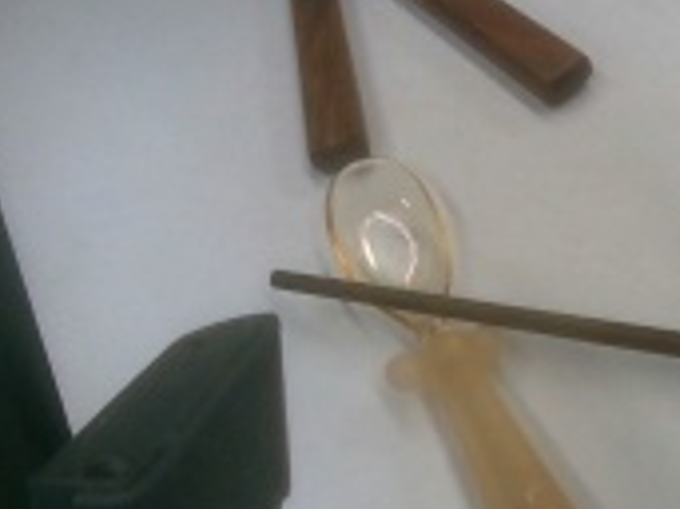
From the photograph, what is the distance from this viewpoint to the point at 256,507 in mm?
90

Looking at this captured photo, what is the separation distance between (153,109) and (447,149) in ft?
0.303

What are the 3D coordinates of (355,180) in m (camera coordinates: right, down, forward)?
(0.005, -0.019, 0.233)

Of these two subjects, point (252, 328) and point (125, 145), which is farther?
point (125, 145)

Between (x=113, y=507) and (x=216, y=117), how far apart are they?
0.206 meters

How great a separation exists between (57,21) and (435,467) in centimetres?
20.6

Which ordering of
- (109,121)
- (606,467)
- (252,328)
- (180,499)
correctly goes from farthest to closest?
(109,121) > (606,467) > (252,328) > (180,499)

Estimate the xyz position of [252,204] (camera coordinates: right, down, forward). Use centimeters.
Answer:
(-2.2, -1.3, 23.9)

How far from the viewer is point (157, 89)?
0.276 m

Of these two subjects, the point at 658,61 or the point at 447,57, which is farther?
the point at 447,57

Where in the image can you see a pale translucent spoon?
(507, 471)

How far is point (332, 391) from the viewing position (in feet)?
0.656

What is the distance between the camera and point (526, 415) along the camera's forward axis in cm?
18.3

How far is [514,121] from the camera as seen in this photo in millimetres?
232

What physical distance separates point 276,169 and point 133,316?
54 millimetres

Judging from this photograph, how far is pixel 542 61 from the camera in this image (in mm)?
228

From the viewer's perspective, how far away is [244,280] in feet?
0.740

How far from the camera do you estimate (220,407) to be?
81mm
